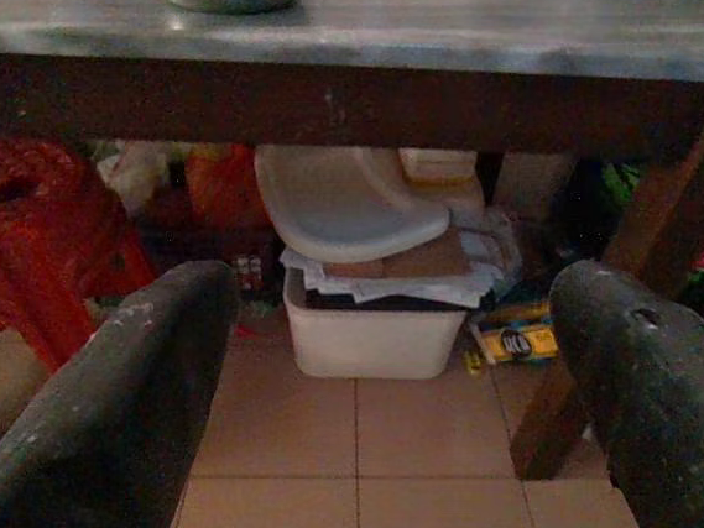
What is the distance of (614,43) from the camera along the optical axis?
0.380 metres

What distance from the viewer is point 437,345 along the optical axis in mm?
898

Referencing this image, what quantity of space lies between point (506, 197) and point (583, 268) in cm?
115.8

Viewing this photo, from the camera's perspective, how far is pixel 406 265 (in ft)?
2.787

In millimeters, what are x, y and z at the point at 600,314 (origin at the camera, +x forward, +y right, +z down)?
(84, 42, 9)

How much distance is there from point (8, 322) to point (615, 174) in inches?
40.93

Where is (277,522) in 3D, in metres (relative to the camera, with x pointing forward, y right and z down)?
(0.785, -0.114, 0.400)

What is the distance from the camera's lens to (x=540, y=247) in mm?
1104

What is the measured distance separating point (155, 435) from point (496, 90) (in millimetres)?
365

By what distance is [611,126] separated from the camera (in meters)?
0.399

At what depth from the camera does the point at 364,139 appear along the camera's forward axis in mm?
400

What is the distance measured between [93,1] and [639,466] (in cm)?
44.8

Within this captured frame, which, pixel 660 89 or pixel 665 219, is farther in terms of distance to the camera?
pixel 665 219

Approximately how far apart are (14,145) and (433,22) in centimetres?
55.3

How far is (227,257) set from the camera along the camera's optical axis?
3.347 feet

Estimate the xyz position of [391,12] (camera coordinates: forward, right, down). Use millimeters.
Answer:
(399, 32, -200)

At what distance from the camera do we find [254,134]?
15.52 inches

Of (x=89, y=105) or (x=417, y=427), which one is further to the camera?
(x=417, y=427)

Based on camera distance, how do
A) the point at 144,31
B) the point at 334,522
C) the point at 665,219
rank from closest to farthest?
1. the point at 144,31
2. the point at 665,219
3. the point at 334,522

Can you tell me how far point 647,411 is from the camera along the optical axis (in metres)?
0.070

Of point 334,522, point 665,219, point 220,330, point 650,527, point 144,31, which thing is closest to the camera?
point 650,527

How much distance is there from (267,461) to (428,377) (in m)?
0.335

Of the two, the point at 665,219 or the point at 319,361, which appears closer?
the point at 665,219
